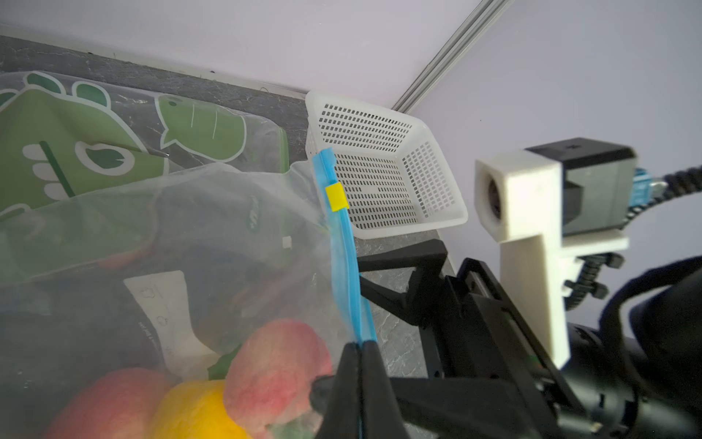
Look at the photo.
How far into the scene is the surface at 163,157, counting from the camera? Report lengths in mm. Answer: 276
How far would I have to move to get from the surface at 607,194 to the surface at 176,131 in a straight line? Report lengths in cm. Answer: 37.1
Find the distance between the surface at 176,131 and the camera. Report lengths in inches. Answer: 11.3
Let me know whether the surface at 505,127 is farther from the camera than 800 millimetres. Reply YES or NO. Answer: NO.
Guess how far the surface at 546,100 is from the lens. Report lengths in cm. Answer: 50.6
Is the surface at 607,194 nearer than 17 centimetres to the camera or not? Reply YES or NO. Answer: YES.
